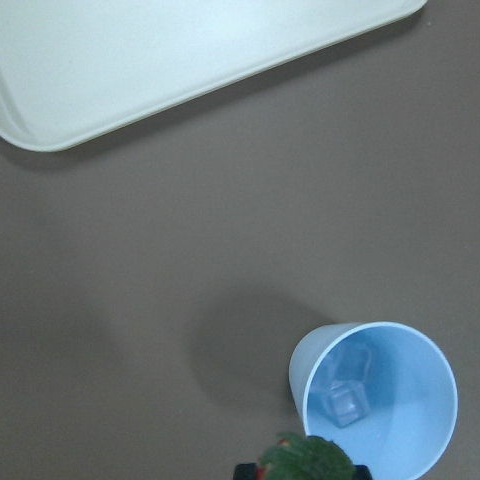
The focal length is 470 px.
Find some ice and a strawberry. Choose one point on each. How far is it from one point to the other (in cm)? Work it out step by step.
Ice: pixel (344, 400), depth ≈ 28.3 cm
Strawberry: pixel (304, 460), depth ≈ 13.8 cm
Gap in the image plane ≈ 4.7 cm
Depth gap = 28.3 - 13.8 = 14.5 cm
Total distance = √(gap in the image plane² + depth gap²) = √(4.7² + 14.5²) = 15.2 cm
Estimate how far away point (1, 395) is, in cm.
26.5
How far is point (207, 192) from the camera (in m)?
0.294
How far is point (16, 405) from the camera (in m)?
0.266
